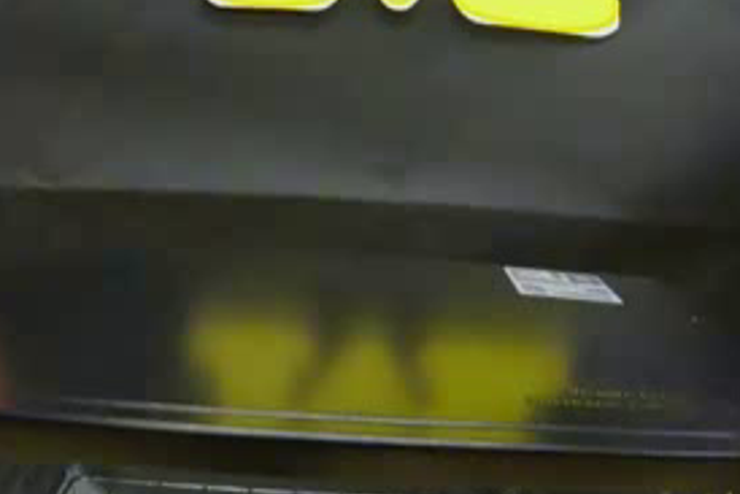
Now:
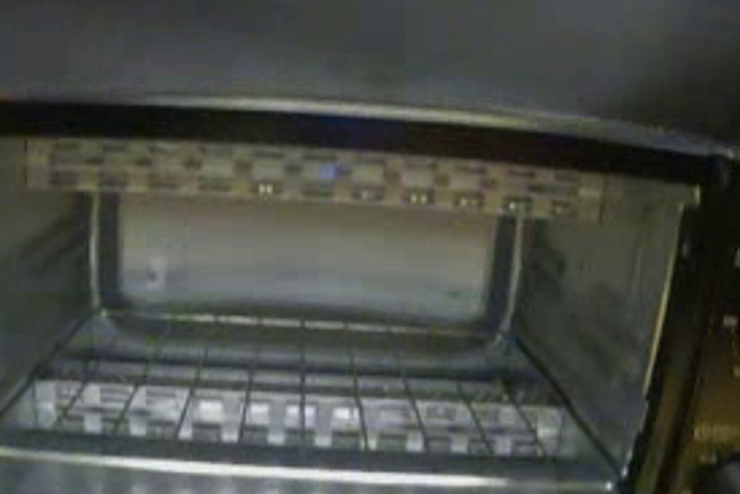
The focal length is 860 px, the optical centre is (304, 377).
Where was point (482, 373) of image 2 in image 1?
out of view
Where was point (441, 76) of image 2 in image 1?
[456, 161]
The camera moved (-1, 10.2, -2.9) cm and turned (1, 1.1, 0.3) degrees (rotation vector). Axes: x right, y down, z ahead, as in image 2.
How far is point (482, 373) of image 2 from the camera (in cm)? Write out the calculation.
Same point in image 1: out of view, so can't triangulate
Estimated depth ≈ 40.9 cm
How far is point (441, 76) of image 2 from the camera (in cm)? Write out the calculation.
Same point in image 1: (456, 161)
Lens distortion: too large to triangulate
Estimated depth ≈ 64.7 cm
